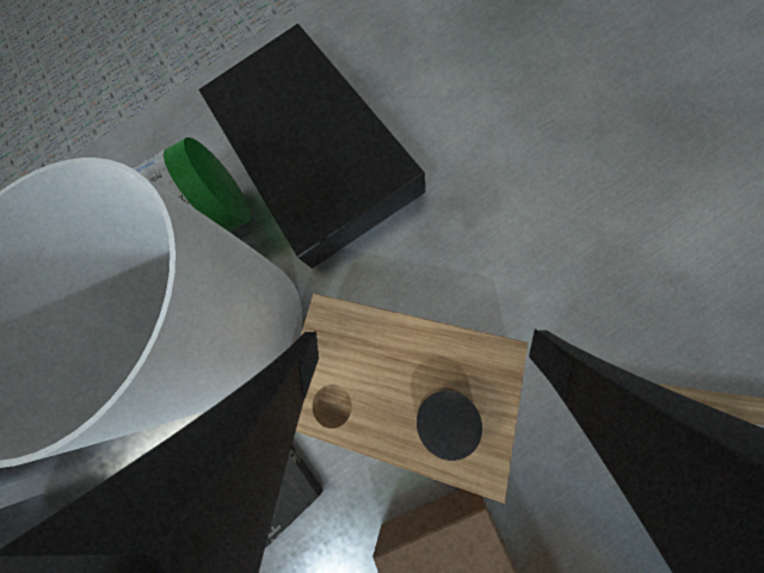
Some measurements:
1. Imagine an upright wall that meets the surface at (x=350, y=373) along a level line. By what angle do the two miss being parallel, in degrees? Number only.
90
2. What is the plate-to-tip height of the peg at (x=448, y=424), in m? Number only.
0.013
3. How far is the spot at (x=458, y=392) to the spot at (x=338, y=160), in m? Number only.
0.170
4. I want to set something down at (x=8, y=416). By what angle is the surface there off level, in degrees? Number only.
89
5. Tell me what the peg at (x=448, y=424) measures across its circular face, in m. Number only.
0.030
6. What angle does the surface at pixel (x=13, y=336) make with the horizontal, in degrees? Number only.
89
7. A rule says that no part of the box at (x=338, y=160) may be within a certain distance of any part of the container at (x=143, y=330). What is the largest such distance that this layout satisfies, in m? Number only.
0.017
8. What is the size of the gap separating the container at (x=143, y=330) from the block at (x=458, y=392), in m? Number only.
0.015
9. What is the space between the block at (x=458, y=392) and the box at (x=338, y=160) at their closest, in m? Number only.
0.032
